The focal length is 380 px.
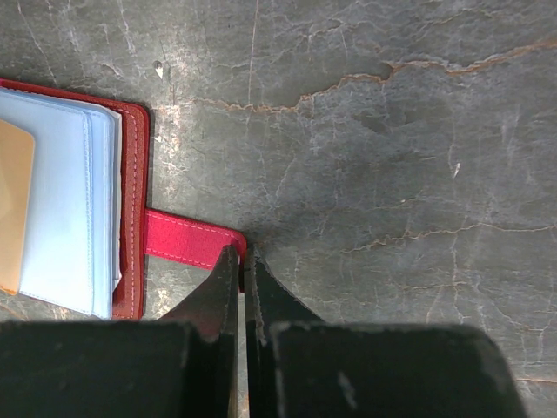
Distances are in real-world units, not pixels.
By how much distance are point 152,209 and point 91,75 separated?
55 millimetres

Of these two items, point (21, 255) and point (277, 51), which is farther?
point (21, 255)

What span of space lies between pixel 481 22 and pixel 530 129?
36mm

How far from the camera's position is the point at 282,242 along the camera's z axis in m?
0.149

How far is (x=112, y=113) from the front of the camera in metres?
0.131

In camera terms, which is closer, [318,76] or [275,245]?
[318,76]

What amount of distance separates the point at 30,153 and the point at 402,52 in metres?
0.137

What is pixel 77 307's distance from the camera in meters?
0.165

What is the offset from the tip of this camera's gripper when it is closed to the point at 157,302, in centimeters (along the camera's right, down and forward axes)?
(-4.2, 2.6, 2.1)

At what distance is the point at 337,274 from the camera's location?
15.1 cm

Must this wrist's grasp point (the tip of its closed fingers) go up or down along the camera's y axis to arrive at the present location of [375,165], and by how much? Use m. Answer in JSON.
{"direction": "up", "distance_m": 0.032}

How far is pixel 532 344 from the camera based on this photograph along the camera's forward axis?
0.499 ft

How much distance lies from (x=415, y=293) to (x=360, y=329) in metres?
0.126

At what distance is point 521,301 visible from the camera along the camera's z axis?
0.145 metres

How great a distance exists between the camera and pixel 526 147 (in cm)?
12.4

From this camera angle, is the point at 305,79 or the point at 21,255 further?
the point at 21,255

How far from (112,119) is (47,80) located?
0.033 metres

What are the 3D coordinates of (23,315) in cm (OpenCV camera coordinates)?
(-13.5, 5.7, 18.8)

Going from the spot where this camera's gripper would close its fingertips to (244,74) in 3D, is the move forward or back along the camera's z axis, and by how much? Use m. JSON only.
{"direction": "back", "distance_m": 0.023}

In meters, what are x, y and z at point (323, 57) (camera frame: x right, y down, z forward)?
(0.014, -0.048, 0.121)

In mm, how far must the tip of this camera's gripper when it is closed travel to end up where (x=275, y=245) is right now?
13

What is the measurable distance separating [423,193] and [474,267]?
0.116 ft

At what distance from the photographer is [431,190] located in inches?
5.24

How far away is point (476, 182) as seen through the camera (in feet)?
0.427

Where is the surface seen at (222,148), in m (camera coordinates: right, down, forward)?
(-0.021, -0.022, 0.137)
